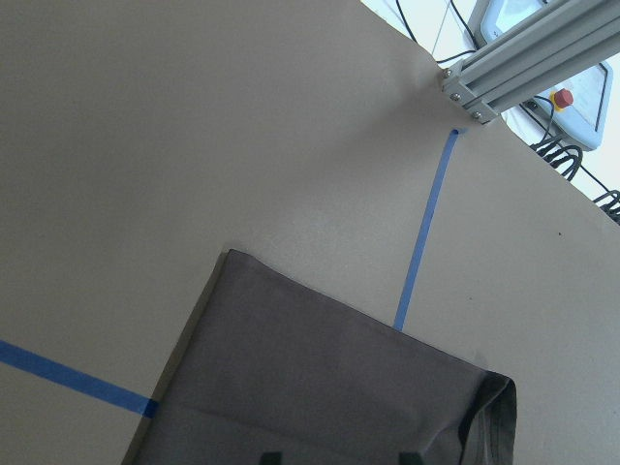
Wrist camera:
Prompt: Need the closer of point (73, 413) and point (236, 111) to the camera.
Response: point (73, 413)

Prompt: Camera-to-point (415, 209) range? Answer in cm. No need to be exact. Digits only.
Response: 42

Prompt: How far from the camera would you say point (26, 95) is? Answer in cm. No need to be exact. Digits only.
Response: 28

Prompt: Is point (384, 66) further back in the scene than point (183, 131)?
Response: Yes

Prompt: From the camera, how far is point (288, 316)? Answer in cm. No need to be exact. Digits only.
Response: 33

